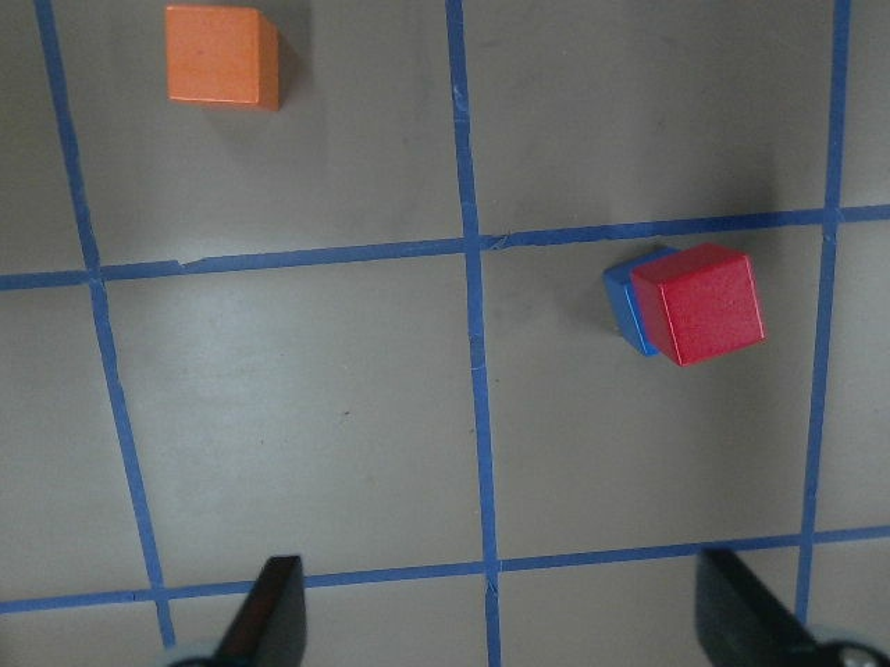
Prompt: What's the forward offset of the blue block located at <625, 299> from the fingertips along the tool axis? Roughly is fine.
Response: Close to 23 centimetres.

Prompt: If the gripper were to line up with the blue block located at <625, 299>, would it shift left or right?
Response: It's right for the blue block located at <625, 299>.

